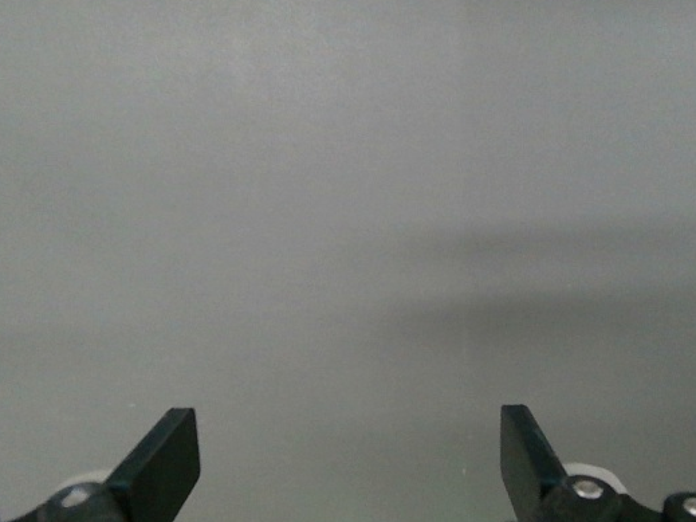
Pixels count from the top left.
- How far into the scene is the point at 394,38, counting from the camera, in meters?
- Roughly 0.482 m.
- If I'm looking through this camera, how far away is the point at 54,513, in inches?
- The point at 54,513 sits about 4.2 in away.
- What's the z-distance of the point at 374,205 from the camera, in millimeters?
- The camera is 527 mm from the point at 374,205.
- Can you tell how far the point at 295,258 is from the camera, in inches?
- I'd estimate 21.6 in.
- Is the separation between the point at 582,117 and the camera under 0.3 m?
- no
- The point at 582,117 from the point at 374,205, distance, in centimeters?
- Just about 22.1 cm.
